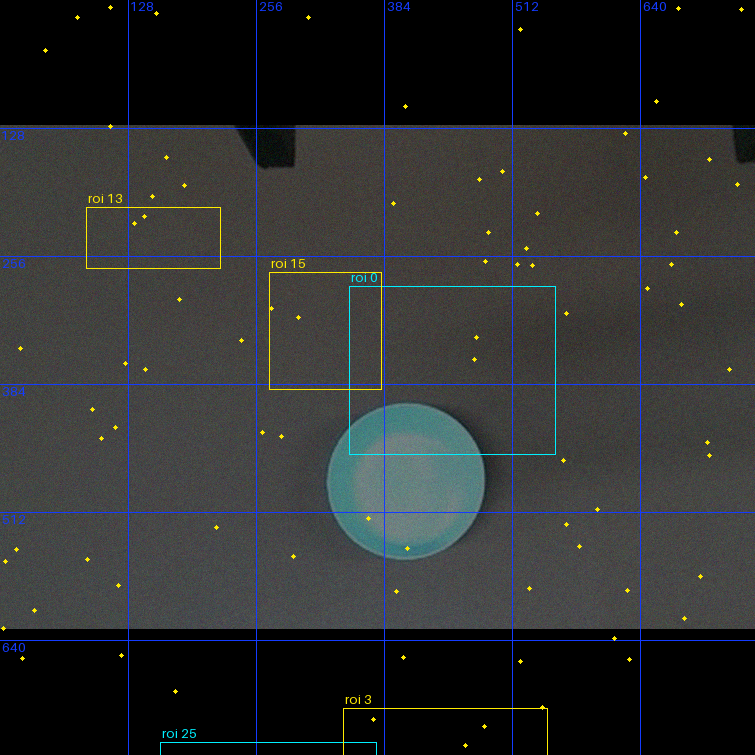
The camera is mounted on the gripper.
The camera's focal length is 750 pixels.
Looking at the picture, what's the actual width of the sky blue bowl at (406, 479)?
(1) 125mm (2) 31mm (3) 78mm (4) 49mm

1

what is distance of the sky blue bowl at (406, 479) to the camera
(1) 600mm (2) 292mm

1

